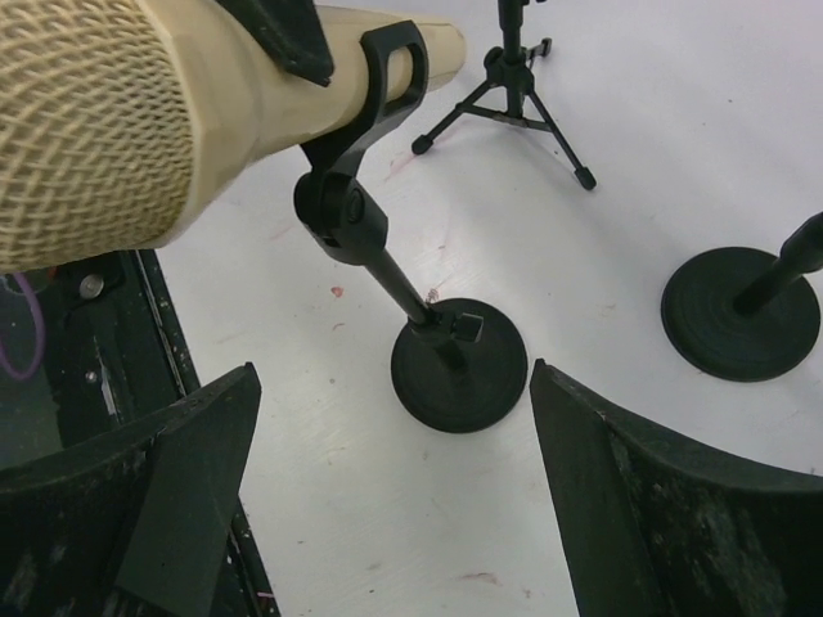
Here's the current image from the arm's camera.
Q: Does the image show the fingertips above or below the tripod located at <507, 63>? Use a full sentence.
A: The fingertips appear below the tripod located at <507, 63> in the image.
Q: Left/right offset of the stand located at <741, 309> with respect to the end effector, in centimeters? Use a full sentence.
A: Lining my fingers up with the stand located at <741, 309> takes a sideways move of 26 centimeters right.
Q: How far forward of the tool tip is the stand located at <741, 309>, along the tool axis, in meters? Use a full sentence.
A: Looking down the gripper's axis, the fingertips are behind the stand located at <741, 309> by 0.16 meters.
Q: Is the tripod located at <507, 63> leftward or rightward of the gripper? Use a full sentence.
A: To grasp the tripod located at <507, 63>, the jaws have to slide right.
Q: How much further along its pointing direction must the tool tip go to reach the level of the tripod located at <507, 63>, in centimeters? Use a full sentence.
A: Along the gripper's pointing direction, the tripod located at <507, 63> lies ahead of the fingertips by 35 centimeters.
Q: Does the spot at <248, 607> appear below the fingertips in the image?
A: Yes.
